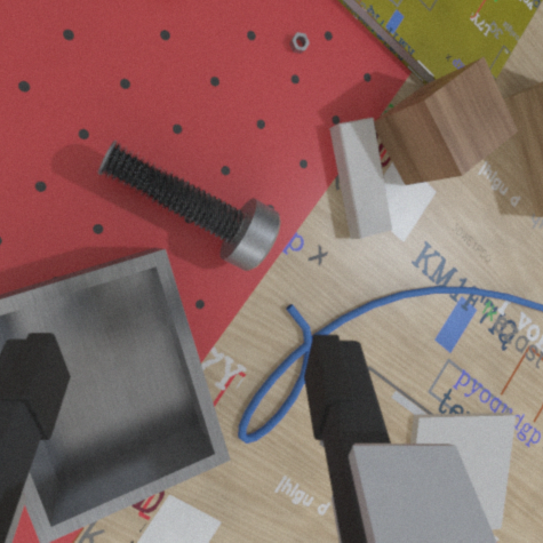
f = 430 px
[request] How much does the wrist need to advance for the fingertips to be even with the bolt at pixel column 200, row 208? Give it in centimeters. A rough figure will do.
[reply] 11 centimeters
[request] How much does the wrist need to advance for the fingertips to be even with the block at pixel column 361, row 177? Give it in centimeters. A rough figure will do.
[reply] 16 centimeters
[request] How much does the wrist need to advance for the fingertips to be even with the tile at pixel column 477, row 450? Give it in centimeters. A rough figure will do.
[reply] 7 centimeters
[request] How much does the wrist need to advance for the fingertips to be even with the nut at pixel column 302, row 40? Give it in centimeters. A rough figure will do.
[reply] 21 centimeters
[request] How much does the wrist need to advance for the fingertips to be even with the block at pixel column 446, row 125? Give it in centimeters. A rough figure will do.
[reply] 15 centimeters
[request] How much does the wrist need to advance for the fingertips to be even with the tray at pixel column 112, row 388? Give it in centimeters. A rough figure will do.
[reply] 6 centimeters
